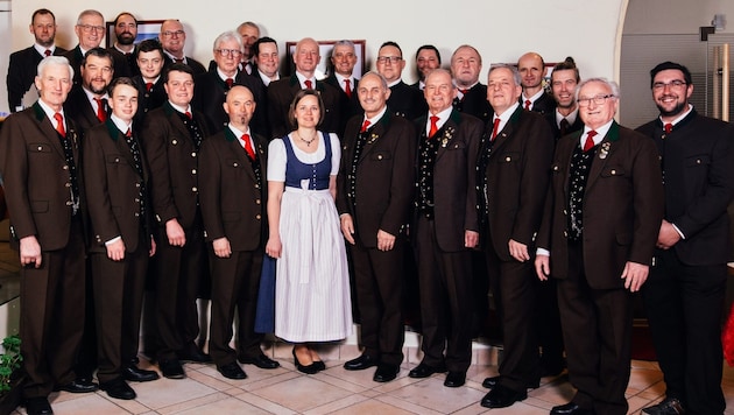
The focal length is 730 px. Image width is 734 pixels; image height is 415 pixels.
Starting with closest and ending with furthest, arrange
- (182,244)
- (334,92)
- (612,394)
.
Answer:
(612,394)
(182,244)
(334,92)

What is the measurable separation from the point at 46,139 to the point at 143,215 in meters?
0.61

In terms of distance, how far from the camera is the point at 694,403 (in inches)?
133

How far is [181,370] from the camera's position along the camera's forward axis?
416cm

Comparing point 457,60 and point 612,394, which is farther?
point 457,60

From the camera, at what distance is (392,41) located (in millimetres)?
5578

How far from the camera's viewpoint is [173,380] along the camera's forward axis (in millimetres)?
4109

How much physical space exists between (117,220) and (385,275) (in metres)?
1.46

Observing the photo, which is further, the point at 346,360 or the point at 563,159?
the point at 346,360

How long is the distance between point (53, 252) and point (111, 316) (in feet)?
1.55

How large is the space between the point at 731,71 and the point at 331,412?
16.6 feet

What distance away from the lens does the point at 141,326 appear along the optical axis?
15.0ft

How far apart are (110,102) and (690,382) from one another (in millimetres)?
3178

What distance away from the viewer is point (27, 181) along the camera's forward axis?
348 cm

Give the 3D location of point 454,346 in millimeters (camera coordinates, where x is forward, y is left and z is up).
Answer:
(4012, -483, -764)

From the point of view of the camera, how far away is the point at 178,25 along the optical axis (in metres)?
4.98

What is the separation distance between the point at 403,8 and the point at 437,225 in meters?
2.37

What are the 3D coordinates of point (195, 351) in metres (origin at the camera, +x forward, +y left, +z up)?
(4.42, 1.04, -0.87)

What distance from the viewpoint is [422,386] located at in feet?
13.1

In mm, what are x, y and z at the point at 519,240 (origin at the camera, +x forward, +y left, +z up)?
(3604, -750, -164)

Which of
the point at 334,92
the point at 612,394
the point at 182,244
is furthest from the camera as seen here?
the point at 334,92

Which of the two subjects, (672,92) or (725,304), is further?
(725,304)

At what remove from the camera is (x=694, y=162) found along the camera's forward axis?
3322 millimetres
